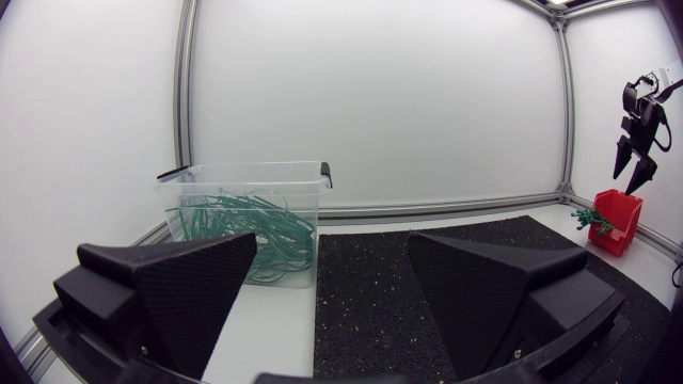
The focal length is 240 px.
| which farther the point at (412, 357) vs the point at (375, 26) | point at (375, 26) |
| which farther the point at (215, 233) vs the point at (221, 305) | point at (215, 233) |
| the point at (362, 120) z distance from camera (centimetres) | 60.6 |
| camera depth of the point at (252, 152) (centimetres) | 61.5 |
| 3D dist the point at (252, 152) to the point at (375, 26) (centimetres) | 47.3 |
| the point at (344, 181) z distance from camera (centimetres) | 63.6 |
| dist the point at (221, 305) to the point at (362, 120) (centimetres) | 57.7 |
